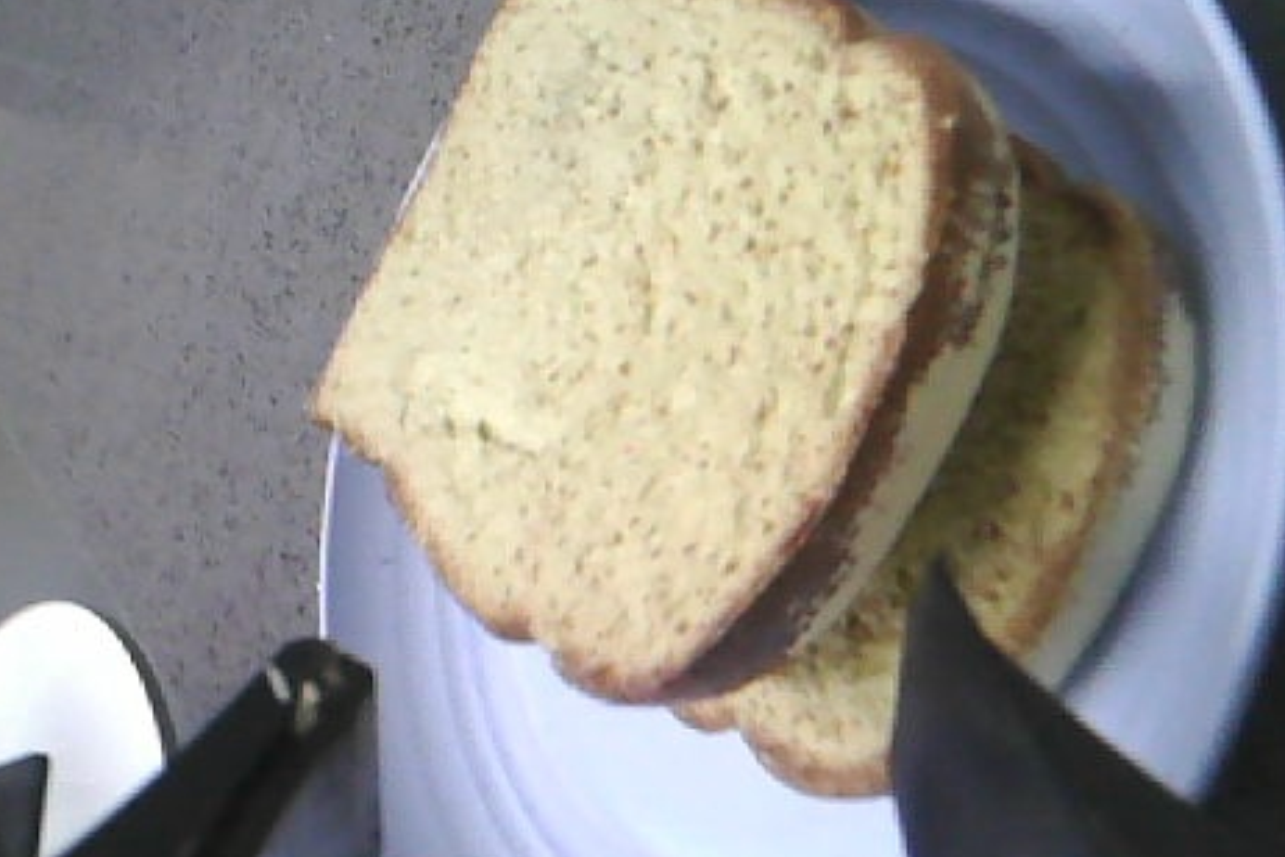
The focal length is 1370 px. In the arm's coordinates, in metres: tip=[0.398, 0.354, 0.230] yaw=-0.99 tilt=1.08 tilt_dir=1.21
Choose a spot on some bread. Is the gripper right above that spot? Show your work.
Bread: pixel (657, 360)
Spot straight below the gripper: (1234, 814)
Offset right in the image ≈ -0.044 m
Offset up in the image ≈ 0.064 m
Image right, in the arm's axes = (cos(yaw), sin(yaw)) = (cos(-0.99), sin(-0.99)) = (0.549, -0.836)
Image up, in the arm's axes = (-sin(yaw), cos(yaw)) = (0.836, 0.549)
Move = offset right × image right + offset up × image up = -0.044 × (0.549, -0.836) + 0.064 × (0.836, 0.549) = (0.029, 0.072) m
Target = tip + move = (0.398, 0.354) + (0.029, 0.072) = (0.427, 0.426) m
Distance to move = √(0.029² + 0.072²) = 0.078 m
Lined up (within 0.02 m)? 0.078 ≥ 0.02, so no
